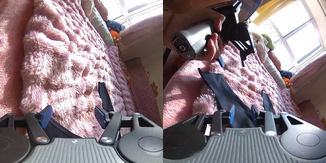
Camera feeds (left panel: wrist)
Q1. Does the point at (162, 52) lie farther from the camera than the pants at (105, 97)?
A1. Yes

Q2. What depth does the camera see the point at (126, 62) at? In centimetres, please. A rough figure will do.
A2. 219 centimetres

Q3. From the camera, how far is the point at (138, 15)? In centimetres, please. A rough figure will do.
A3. 179 centimetres

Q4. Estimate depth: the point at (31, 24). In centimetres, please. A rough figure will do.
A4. 23 centimetres

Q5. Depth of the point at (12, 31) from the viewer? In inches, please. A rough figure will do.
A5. 8 inches

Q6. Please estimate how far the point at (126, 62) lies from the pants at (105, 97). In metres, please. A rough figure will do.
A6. 1.99 metres

